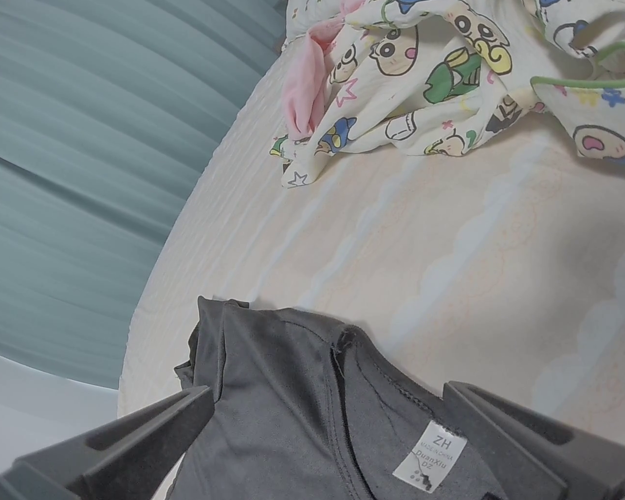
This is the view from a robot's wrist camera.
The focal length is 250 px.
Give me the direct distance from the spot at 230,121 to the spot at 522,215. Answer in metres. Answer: 1.460 metres.
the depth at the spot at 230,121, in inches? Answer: 50.0 inches.
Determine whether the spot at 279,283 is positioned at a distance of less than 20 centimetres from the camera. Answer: No.
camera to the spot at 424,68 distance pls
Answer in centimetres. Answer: 13.8 centimetres.
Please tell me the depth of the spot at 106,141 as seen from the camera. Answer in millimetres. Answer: 1032 millimetres.
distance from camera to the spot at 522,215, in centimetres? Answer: 10.4 centimetres.
